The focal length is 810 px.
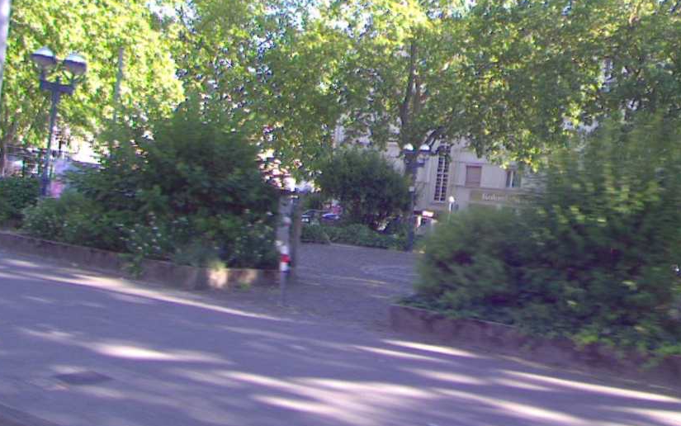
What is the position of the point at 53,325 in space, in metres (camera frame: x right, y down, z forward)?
(-2.74, 1.06, 8.32)

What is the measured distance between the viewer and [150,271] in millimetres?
12149

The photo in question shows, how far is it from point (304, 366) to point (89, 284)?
16.9 ft

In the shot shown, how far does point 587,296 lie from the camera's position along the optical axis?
8177 mm

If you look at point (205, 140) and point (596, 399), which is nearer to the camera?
point (596, 399)

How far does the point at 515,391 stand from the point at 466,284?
233 cm

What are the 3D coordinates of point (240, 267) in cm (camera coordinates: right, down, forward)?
(-147, 79, 1255)

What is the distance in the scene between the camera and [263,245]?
1269 cm

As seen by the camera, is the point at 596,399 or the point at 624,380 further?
the point at 624,380

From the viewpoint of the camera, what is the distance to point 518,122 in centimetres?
4732

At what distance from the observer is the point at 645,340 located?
770 cm

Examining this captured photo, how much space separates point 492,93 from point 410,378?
1647 inches

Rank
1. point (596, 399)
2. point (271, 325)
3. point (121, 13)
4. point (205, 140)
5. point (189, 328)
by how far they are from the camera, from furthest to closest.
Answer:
point (121, 13) > point (205, 140) > point (271, 325) > point (189, 328) > point (596, 399)

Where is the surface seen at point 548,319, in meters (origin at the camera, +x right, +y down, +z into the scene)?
(2.20, 1.08, 8.39)

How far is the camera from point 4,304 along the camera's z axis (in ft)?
30.4

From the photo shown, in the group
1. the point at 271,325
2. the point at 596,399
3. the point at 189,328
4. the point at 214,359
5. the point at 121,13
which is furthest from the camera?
the point at 121,13

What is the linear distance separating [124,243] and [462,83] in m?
35.8

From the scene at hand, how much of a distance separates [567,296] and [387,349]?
1922mm

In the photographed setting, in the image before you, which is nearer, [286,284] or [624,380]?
[624,380]

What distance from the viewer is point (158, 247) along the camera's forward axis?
475 inches

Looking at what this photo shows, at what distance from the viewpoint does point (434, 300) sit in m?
9.53

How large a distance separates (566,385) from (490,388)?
2.87 feet

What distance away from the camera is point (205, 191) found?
12264 millimetres
